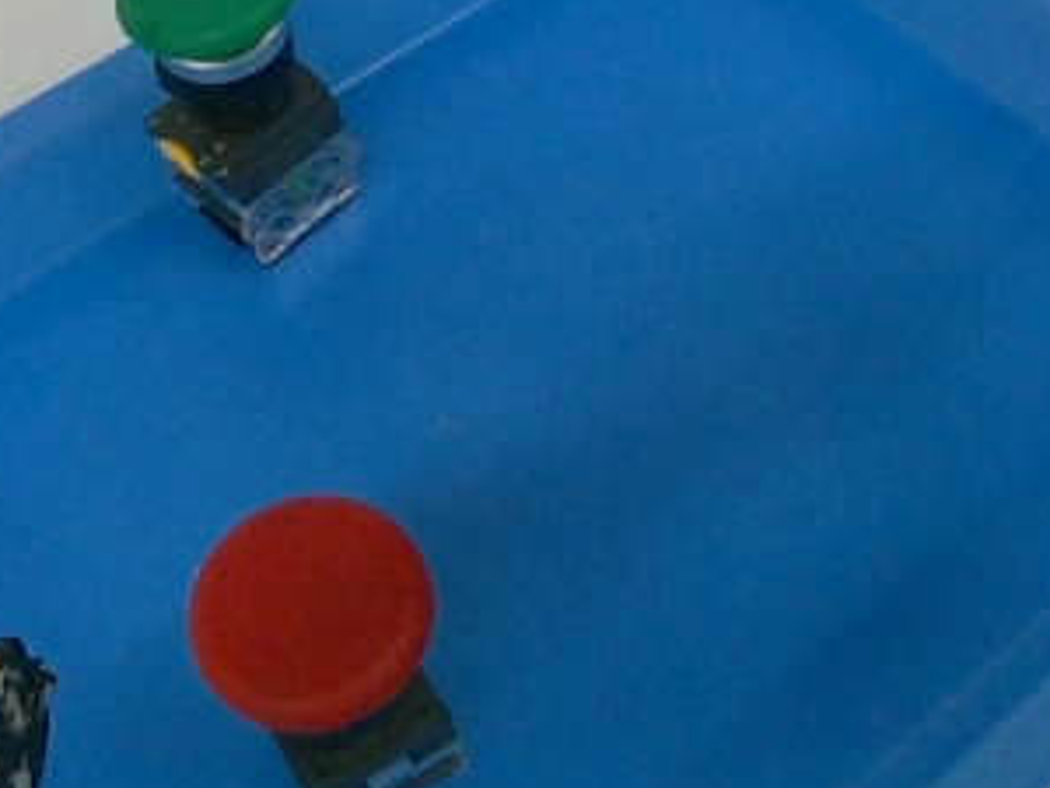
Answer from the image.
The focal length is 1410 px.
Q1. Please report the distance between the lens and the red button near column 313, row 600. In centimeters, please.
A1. ~21.7 centimeters.

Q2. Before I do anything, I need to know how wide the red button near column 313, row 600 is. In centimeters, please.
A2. ~3.7 centimeters.

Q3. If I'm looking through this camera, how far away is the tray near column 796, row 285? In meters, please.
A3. ~0.331 meters.

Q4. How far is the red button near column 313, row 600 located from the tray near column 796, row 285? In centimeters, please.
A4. ~16.0 centimeters.

